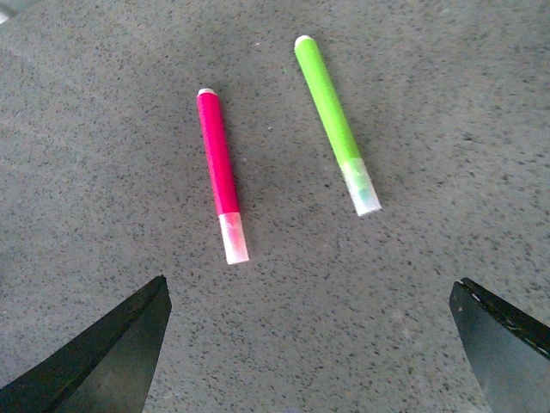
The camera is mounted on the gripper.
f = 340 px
Tell me the sideways distance I'd have to cover to line up with the pen at (226,201). [millimeters]
Answer: Left 42 millimeters
With 330 millimeters more along my pointing direction, would I still be short of the pen at (226,201)?
Answer: No
